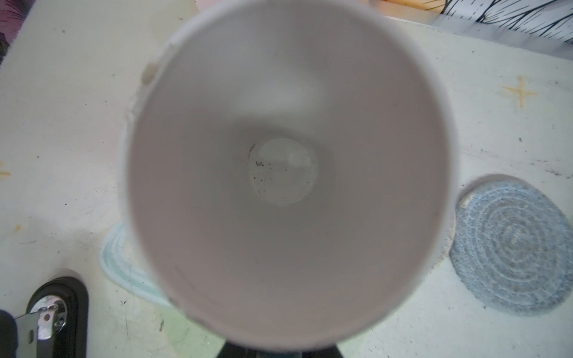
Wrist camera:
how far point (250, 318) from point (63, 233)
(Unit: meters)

0.213 m or so.

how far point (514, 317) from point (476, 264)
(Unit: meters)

0.050 m or so.

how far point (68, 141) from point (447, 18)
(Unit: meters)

0.434 m or so.

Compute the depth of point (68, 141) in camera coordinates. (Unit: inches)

About 7.4 in.

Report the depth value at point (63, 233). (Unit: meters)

0.173 m, roughly.

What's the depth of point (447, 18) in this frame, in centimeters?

Maybe 24.5 cm.

